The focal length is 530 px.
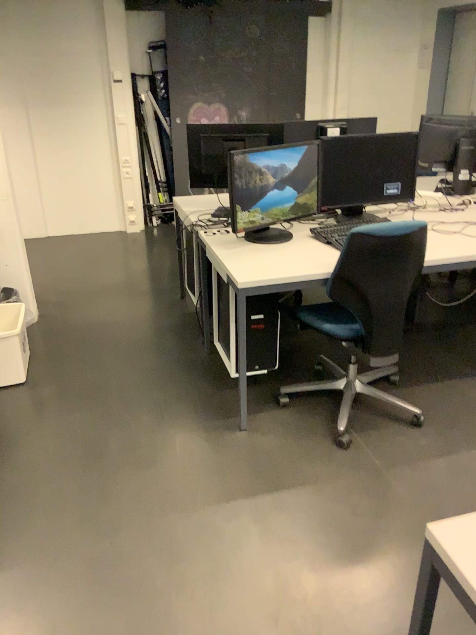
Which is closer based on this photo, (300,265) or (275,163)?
(300,265)

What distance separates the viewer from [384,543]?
1.82m

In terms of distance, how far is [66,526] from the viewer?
191 centimetres

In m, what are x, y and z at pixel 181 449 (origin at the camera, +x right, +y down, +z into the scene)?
(-0.24, 0.60, 2.29)

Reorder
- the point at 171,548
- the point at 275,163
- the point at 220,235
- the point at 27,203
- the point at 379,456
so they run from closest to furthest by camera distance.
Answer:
the point at 171,548 < the point at 379,456 < the point at 275,163 < the point at 220,235 < the point at 27,203

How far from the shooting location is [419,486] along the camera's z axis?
2061 mm

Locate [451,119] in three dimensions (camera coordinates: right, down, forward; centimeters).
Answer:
(139, -125, 343)

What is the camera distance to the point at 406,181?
2.83m

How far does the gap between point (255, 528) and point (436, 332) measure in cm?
194

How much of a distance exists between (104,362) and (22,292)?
2.50 feet

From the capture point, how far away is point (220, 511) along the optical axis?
6.45ft

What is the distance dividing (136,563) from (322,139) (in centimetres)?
212

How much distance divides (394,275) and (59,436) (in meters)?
1.61

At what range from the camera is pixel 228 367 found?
272cm

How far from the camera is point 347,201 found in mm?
2789

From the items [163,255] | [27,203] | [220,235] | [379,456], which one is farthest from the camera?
[163,255]

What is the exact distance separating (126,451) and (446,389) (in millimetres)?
1622

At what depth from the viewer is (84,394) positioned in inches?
106

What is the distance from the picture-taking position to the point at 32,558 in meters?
1.78

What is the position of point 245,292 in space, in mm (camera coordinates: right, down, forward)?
(34, -72, 2121)

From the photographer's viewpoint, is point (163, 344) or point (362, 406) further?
point (163, 344)

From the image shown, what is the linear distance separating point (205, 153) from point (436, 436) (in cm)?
194

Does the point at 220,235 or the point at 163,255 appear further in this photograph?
the point at 163,255
